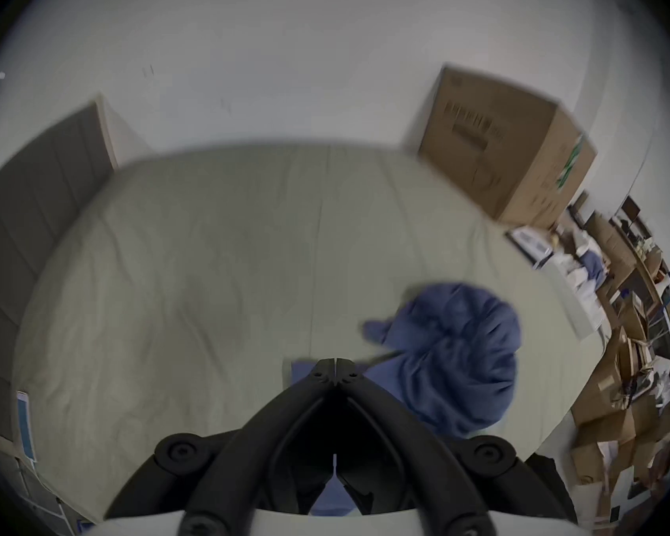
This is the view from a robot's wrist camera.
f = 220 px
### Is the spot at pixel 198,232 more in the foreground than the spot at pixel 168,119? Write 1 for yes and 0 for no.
1

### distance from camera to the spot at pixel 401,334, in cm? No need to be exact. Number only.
33

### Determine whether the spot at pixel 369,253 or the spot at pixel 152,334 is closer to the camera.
spot at pixel 152,334

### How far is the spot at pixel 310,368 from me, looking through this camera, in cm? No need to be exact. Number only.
28

